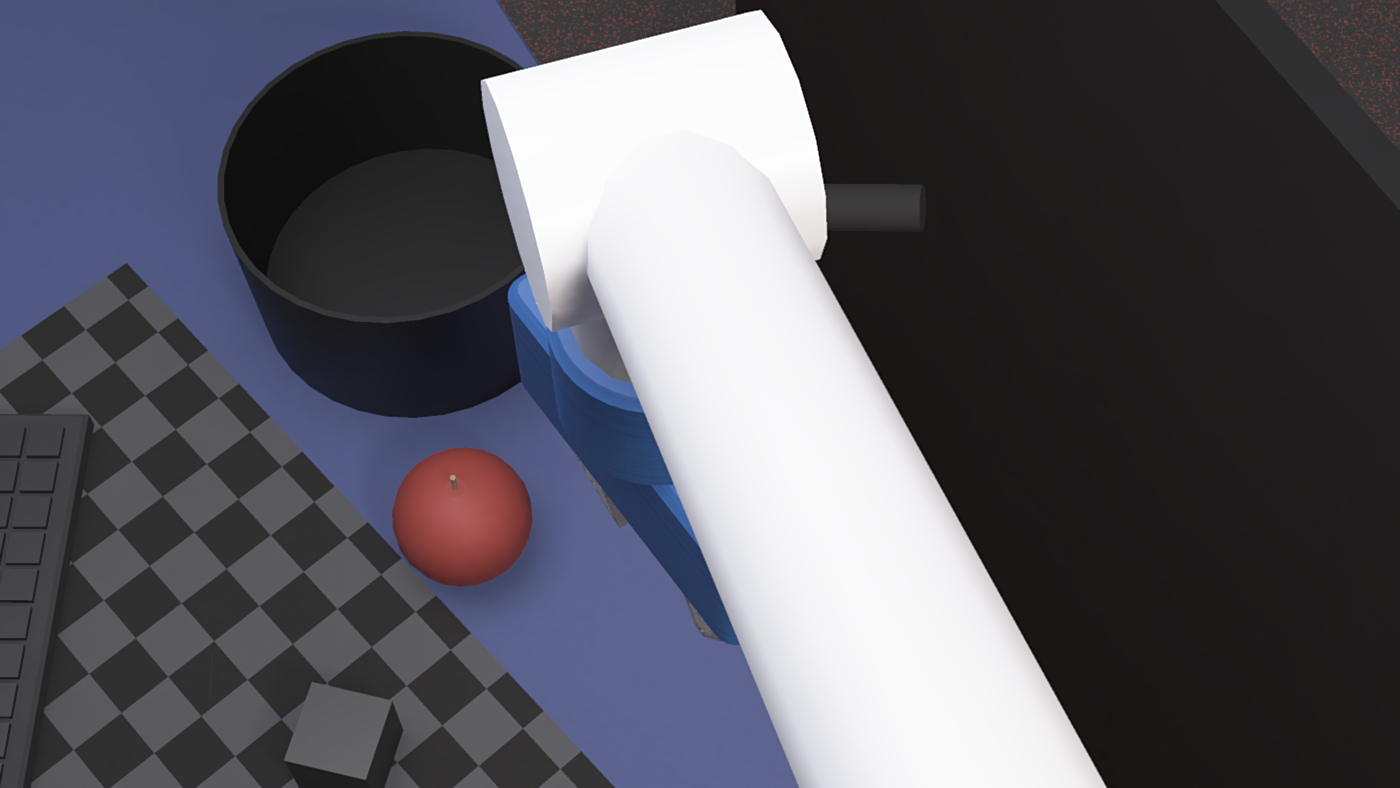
| depth to the cube @ [343, 740] (mm) | 901 |
| the point at [1027, 585] or the point at [316, 139] in front | point at [316, 139] |
| farthest of the point at [939, 598] and the point at [265, 321] | point at [265, 321] |
| camera-to-pot @ [403, 222] distance (mm) | 1076 |
| the point at [50, 471] or the point at [864, 489] in front | point at [864, 489] |
| depth at the point at [240, 35] (mm) | 1144 |
